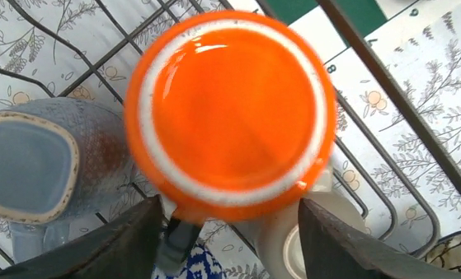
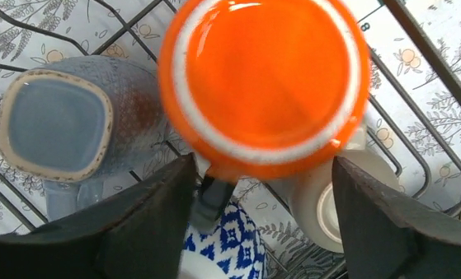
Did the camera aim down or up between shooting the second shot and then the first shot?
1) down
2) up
2)
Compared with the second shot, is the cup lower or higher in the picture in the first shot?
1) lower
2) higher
1)
